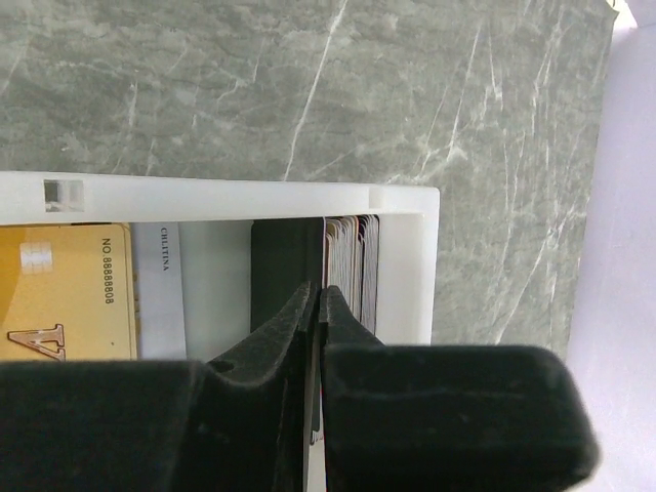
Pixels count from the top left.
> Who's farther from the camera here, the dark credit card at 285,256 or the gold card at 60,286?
the dark credit card
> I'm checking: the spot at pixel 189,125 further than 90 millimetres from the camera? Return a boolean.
true
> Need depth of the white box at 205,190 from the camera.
about 12.8 centimetres
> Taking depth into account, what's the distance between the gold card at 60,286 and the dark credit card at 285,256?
about 8.8 centimetres
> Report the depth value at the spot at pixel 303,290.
about 13.7 centimetres
